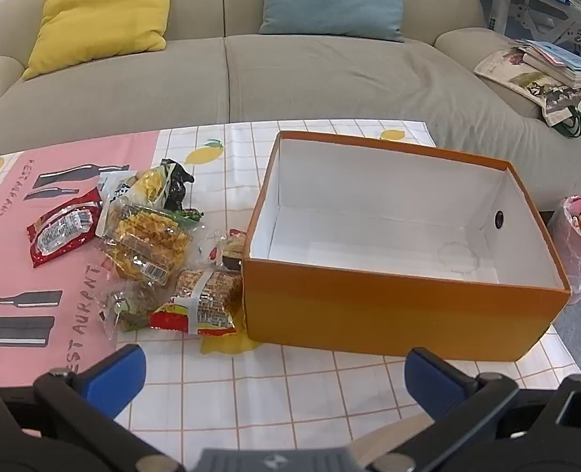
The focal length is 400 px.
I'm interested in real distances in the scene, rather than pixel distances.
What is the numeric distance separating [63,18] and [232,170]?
35.64 inches

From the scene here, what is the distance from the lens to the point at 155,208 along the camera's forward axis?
0.462 metres

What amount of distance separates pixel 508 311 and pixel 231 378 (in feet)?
0.855

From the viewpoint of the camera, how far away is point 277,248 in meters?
0.482

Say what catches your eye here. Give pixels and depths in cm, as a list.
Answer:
- table (310, 408): 33.7 cm
- empty box (391, 300): 32.2 cm

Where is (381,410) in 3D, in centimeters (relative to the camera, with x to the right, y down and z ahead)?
(8.4, 15.7, 33.5)

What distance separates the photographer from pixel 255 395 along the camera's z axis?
34.3cm

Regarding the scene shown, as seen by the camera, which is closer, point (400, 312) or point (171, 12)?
point (400, 312)

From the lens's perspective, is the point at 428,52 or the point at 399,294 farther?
the point at 428,52

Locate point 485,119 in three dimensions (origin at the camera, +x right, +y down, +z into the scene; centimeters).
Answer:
(45.5, -27.6, 83.6)

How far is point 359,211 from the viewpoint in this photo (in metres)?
0.522

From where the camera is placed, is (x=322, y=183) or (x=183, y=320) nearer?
(x=183, y=320)

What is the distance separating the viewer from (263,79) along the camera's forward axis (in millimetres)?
861

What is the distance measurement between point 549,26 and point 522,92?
2.115ft

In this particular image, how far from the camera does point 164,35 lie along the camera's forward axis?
1.164 metres

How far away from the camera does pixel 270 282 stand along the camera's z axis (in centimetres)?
32.4

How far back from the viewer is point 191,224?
503mm

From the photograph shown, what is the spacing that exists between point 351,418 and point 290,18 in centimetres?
114.5
